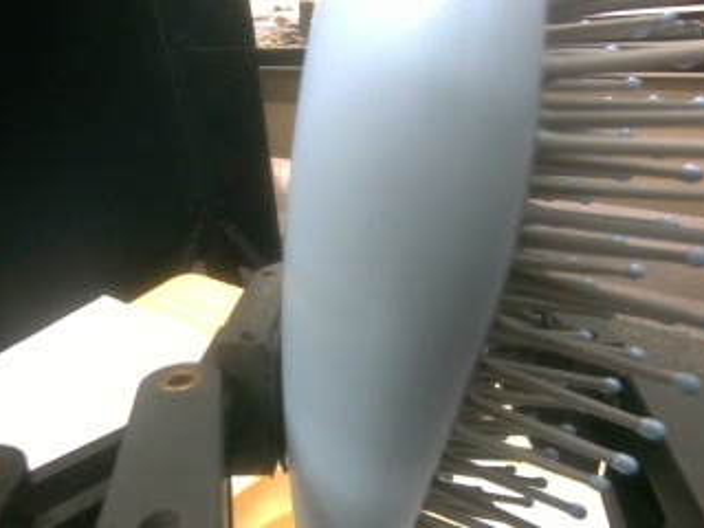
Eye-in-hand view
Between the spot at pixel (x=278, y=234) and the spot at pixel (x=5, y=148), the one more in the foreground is the spot at pixel (x=5, y=148).
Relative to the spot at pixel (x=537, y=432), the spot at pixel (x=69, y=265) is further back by 1.15 metres.
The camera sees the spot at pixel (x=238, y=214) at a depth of 1.45 metres.
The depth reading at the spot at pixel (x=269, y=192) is 1.40 metres.
